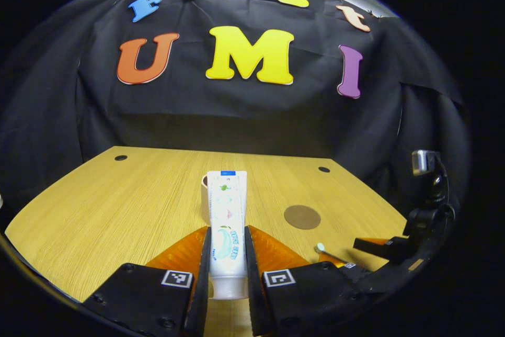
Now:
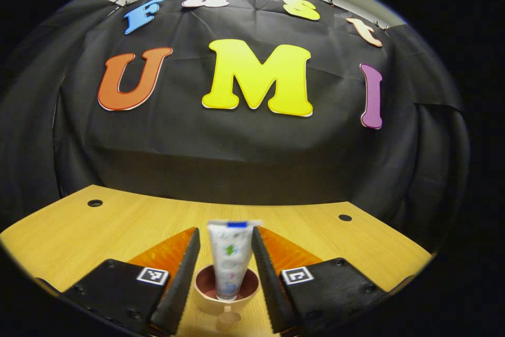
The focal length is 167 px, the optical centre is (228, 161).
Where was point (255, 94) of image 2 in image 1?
[247, 68]
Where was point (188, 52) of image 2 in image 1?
[192, 36]
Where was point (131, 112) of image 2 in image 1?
[148, 84]
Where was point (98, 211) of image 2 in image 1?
[121, 165]
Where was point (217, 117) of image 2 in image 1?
[218, 85]
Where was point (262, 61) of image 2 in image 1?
[252, 43]
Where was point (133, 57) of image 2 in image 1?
[145, 41]
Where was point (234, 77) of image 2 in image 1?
[230, 55]
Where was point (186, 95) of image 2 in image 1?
[193, 69]
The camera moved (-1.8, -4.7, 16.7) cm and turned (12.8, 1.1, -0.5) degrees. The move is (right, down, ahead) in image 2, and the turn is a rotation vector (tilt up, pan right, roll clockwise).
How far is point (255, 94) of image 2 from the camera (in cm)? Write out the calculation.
Match in image 1: (247, 68)
Lens distortion: too large to triangulate
Depth ≈ 47.2 cm
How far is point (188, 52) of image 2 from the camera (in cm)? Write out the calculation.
Match in image 1: (192, 36)
Lens distortion: too large to triangulate
Depth ≈ 45.4 cm
